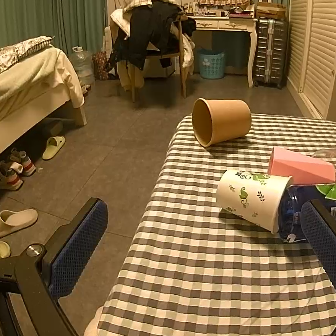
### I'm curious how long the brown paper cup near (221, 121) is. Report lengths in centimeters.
around 11.5 cm

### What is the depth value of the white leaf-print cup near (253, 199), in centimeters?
Roughly 24.7 cm from the viewpoint.

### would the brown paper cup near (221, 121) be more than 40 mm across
yep

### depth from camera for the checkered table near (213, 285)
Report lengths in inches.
Its depth is about 7.9 in.

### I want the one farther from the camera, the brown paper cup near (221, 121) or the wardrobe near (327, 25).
Looks like the wardrobe.

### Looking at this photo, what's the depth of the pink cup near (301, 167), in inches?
I'd say 11.5 in.

